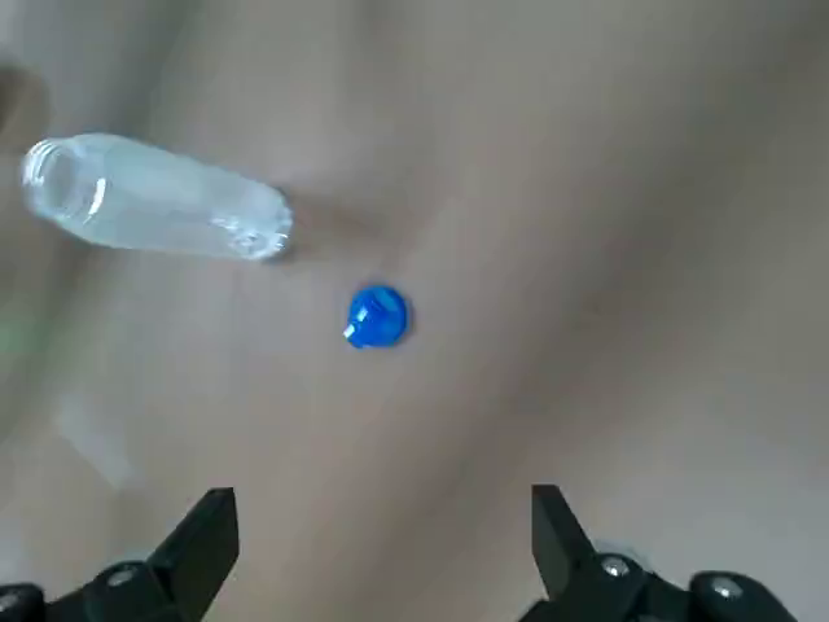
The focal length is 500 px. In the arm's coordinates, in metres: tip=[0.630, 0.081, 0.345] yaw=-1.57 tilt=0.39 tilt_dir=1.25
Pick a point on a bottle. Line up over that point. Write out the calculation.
Bottle: pixel (122, 193)
Spot straight below the gripper: (541, 372)
Offset right in the image: about -0.272 m
Offset up in the image: about 0.147 m
Image right, in the arm's axes = (cos(yaw), sin(yaw)) = (cos(-1.57), sin(-1.57)) = (0.001, -1.000)
Image up, in the arm's axes = (-sin(yaw), cos(yaw)) = (1.000, 0.001)
Move = offset right * image right + offset up * image up = -0.272 * (0.001, -1.000) + 0.147 * (1.000, 0.001) = (0.147, 0.272) m
New position = tip + move = (0.630, 0.081) + (0.147, 0.272) = (0.777, 0.353) m
Length of the move = sqrt(0.147^2 + 0.272^2) = 0.309 m
Lined up already (within 0.02 m)? 0.309 >= 0.02, so no
